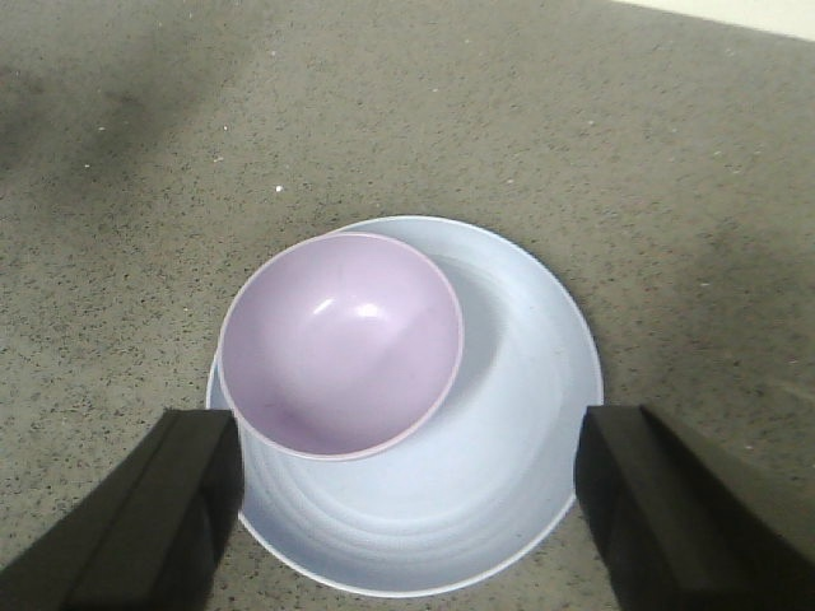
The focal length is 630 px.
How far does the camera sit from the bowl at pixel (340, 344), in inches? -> Roughly 15.2 in from the viewpoint.
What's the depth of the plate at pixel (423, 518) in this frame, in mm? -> I'd say 344 mm.
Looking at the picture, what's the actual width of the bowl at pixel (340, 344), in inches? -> About 5.2 in across.
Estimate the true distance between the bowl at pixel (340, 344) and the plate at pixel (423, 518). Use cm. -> ~11.2 cm
